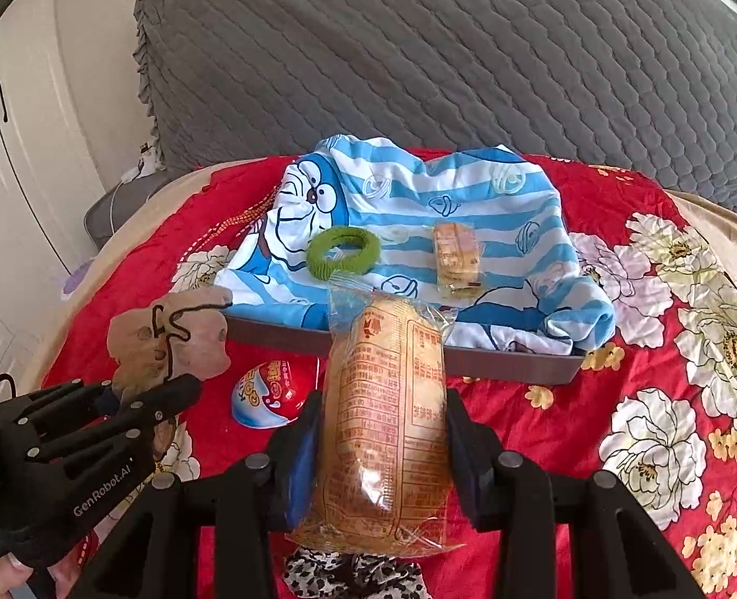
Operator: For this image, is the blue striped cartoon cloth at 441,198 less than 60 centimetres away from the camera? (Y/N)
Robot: Y
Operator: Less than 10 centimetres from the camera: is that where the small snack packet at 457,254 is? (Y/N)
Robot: N
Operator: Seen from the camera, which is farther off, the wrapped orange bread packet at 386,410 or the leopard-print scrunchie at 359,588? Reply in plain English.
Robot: I think the leopard-print scrunchie.
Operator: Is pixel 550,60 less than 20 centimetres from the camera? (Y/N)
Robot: N
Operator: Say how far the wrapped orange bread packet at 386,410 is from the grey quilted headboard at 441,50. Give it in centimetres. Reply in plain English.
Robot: Best guess: 59.6 centimetres.
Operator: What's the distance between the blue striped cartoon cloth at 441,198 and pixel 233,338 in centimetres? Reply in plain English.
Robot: Roughly 25.6 centimetres in a straight line.
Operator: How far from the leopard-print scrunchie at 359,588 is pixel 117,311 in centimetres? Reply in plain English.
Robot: The distance is about 39.7 centimetres.
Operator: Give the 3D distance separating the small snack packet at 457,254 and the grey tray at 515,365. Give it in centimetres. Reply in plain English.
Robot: Somewhere around 11.3 centimetres.
